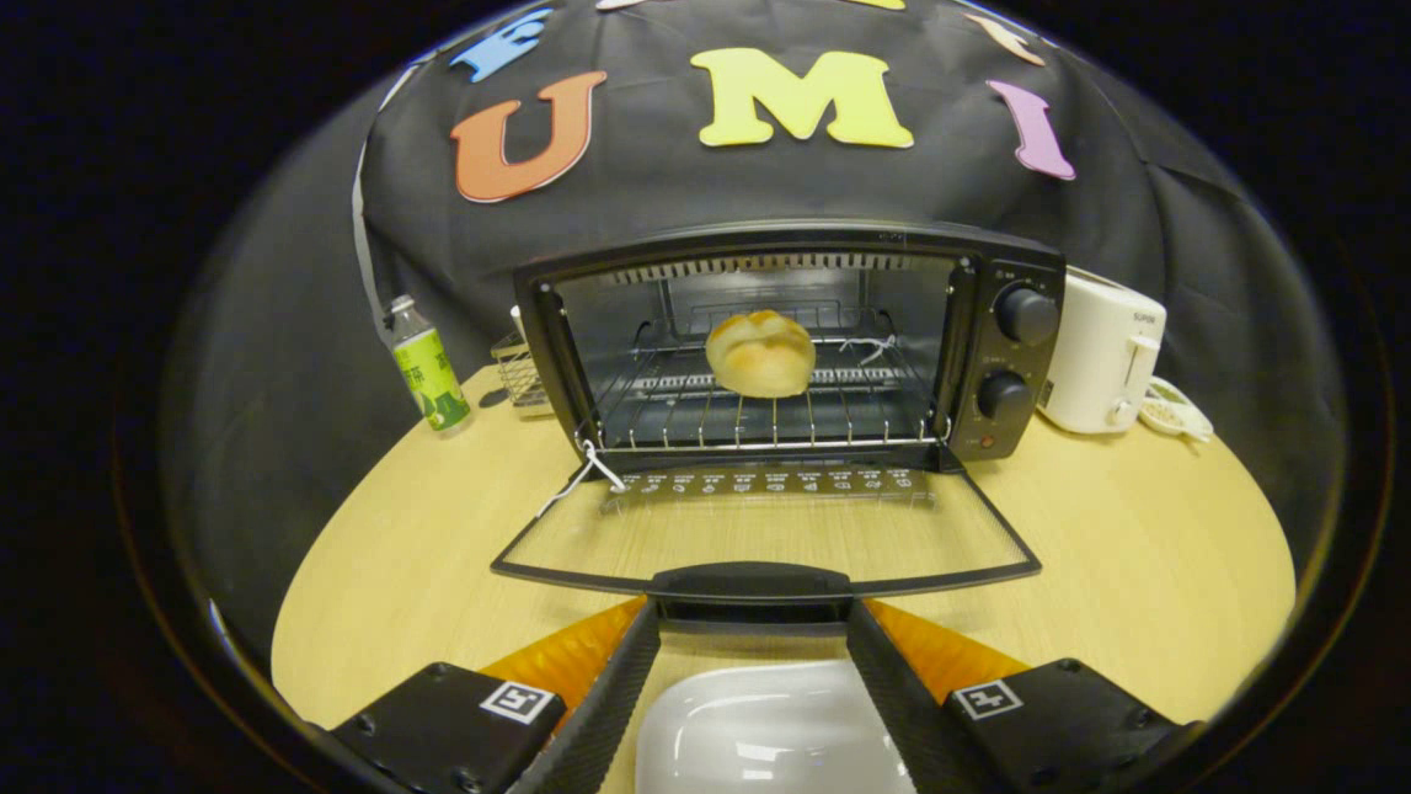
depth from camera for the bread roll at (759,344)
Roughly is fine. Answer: 22 centimeters.
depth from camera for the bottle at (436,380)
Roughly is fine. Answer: 34 centimeters.
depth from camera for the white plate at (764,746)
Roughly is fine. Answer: 13 centimeters.
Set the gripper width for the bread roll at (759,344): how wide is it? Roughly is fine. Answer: 6 centimeters.
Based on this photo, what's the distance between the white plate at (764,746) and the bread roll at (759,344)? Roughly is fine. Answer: 24 centimeters.
